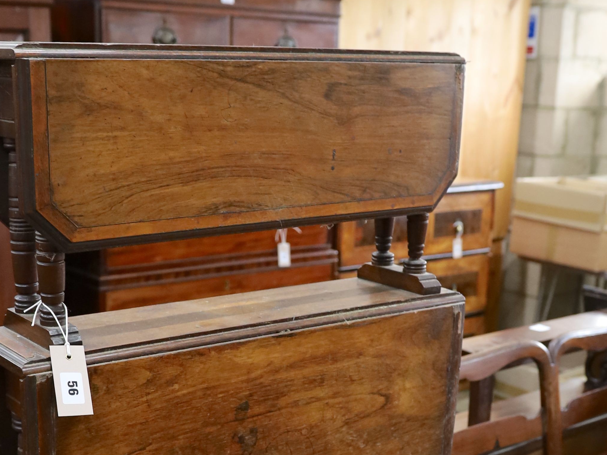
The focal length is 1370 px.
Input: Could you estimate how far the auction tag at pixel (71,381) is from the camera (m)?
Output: 1.48 meters
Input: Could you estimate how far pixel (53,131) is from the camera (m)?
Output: 1.42 meters
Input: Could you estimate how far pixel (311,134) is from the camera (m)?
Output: 1.58 meters
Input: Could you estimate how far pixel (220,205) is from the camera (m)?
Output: 1.54 meters
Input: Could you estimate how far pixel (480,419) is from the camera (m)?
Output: 2.59 meters
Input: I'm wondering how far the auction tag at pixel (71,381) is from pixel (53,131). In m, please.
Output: 0.27 meters
